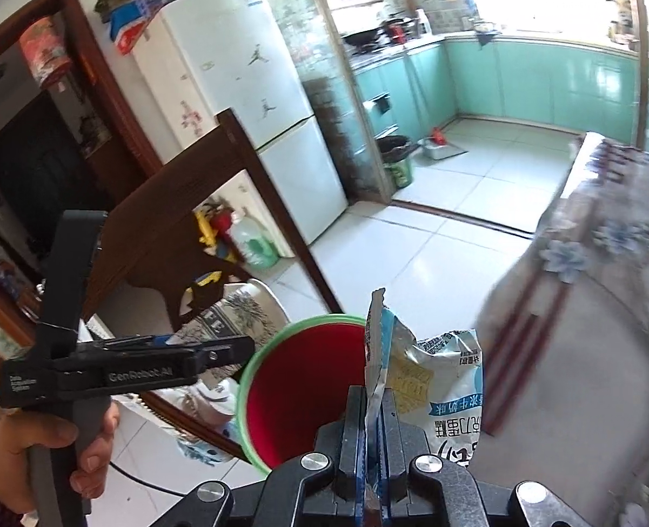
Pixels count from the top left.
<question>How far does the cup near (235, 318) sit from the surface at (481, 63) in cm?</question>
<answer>About 273.6 cm</answer>
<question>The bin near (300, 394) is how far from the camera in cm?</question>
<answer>About 50.5 cm</answer>
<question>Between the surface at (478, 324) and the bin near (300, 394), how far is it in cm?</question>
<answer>About 32.3 cm</answer>
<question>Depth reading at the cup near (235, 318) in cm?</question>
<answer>About 23.2 cm</answer>
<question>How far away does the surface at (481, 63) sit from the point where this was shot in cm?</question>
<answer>About 205.2 cm</answer>
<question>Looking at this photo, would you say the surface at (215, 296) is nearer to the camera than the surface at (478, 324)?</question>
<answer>No</answer>
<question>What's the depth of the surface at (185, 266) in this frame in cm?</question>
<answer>About 46.9 cm</answer>
